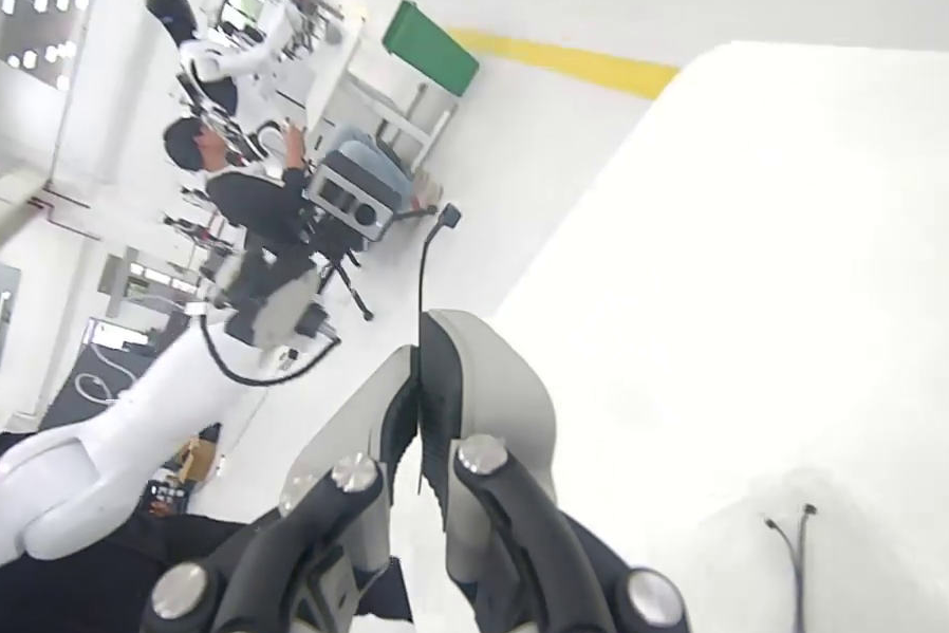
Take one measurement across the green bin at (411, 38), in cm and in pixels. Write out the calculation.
True size ≈ 49.1 cm
Opposite edges: (392, 21), (473, 76)
Size in the image = √((473 - 392)² + (76 - 21)²) = 98 px
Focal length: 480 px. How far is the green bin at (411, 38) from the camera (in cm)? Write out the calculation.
Distance = focal length · true size / size in the image = 480 · 49.1 / 98 = 240.5 cm
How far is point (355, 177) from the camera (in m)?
2.07
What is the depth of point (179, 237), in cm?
627.4
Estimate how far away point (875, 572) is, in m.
0.22
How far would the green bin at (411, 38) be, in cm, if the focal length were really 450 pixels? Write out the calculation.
Distance = focal length · true size / size in the image = 450 · 49.1 / 98 = 225.5 cm
